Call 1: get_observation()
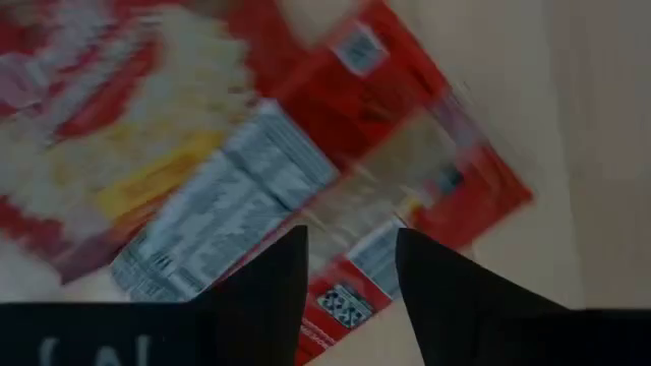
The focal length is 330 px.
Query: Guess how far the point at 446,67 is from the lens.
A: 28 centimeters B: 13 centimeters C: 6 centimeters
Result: B
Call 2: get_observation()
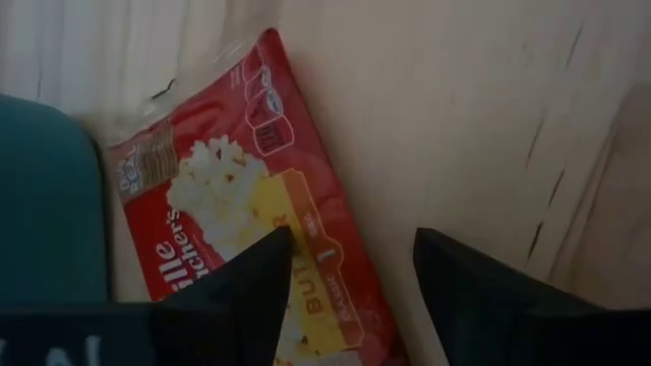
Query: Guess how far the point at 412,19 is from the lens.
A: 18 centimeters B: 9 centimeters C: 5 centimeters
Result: B
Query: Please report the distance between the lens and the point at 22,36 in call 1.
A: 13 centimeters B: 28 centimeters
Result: A
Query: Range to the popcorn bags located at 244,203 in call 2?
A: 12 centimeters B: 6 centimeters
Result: A
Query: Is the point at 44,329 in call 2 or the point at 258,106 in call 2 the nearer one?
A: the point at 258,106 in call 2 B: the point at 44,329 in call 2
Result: B
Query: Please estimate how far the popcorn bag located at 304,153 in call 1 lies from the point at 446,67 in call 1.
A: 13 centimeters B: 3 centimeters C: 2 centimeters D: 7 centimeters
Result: D
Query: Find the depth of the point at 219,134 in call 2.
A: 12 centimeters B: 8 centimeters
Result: A
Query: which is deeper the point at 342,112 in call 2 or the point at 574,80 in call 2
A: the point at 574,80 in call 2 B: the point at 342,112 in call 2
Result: B
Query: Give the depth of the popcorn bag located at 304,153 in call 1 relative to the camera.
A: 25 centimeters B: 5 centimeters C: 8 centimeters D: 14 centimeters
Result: D
